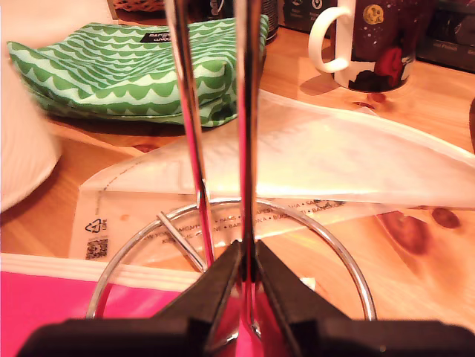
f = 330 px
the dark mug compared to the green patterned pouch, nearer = the dark mug
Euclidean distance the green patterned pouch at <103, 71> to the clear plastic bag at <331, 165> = 0.222 metres
